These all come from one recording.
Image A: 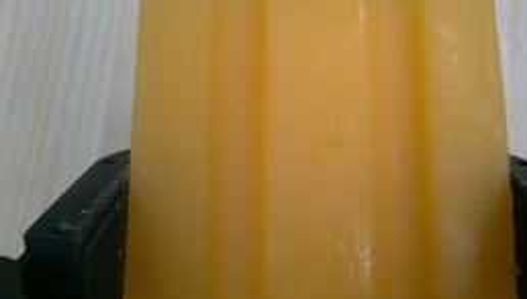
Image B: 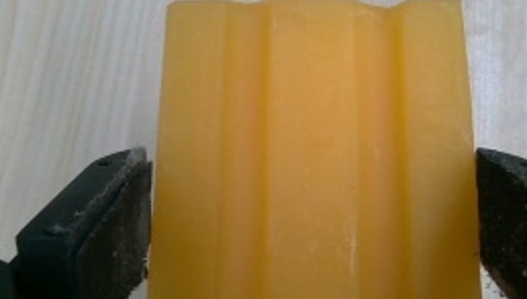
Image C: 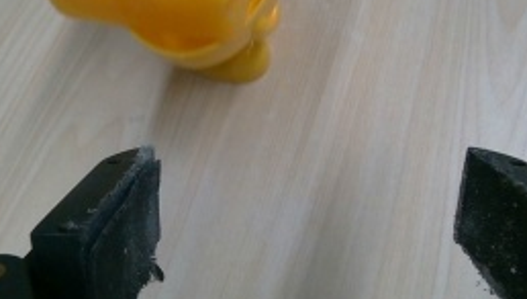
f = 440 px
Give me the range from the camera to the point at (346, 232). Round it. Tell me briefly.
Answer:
The point at (346, 232) is at a depth of 18 cm.
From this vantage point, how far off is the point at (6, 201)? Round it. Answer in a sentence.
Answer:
The estimated depth of the point at (6, 201) from the camera is 20 cm.
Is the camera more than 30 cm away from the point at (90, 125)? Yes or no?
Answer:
no
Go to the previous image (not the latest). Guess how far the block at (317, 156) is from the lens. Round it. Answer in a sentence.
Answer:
Relative to the camera, the block at (317, 156) sits at a depth of 10 cm.
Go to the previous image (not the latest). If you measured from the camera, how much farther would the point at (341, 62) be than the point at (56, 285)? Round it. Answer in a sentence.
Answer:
The offset in depth of the point at (341, 62) relative to the point at (56, 285) is 3 cm.
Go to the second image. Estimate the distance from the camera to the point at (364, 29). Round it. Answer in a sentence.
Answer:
The point at (364, 29) lies at roughly 10 cm from the camera.
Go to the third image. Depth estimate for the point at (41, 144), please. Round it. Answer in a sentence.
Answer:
The distance between the lens and the point at (41, 144) is 21 cm.
